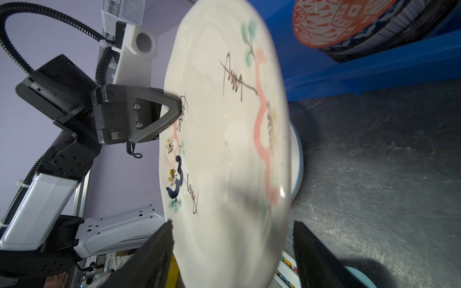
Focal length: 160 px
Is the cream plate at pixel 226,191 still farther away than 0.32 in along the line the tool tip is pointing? yes
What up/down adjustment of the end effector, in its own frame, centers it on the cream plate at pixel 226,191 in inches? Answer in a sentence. Looking through the wrist camera, the vertical separation between the gripper's forward line and the cream plate at pixel 226,191 is 0.4 in up.
